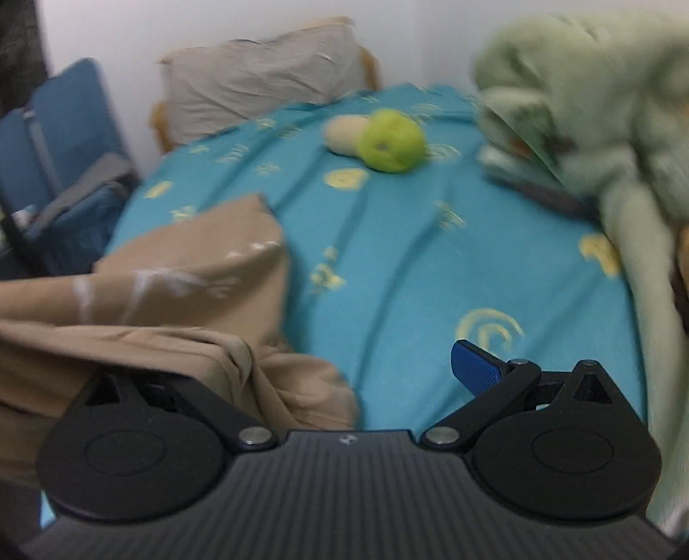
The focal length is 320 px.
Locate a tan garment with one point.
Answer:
(180,297)

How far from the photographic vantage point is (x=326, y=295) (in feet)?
1.015

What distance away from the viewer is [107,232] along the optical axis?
815 millimetres

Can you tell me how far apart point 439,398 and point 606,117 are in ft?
0.999

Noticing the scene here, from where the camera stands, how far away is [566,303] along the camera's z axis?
9.87 inches

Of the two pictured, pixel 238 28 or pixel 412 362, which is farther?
pixel 238 28

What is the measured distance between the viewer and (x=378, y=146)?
0.501 metres

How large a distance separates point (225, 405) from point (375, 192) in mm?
438

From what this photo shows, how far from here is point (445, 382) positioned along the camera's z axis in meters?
0.213

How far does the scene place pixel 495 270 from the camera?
0.321 m

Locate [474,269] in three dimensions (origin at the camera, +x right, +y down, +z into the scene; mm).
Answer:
(133, 1, 326)

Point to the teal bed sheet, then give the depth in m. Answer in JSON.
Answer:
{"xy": [430, 258], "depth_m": 0.343}

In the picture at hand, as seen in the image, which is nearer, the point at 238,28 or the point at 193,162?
the point at 193,162

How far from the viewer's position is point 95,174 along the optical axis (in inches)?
36.01

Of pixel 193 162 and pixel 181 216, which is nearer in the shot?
pixel 181 216

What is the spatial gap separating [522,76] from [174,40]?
1212mm

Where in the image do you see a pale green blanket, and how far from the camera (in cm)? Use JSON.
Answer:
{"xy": [594, 107], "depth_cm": 21.0}

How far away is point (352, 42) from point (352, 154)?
2.633 feet

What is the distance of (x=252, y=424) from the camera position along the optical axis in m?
0.061

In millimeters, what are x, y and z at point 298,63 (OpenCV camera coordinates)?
(-172, -681, 896)

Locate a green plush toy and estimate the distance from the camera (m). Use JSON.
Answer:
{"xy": [392, 140], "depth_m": 0.500}
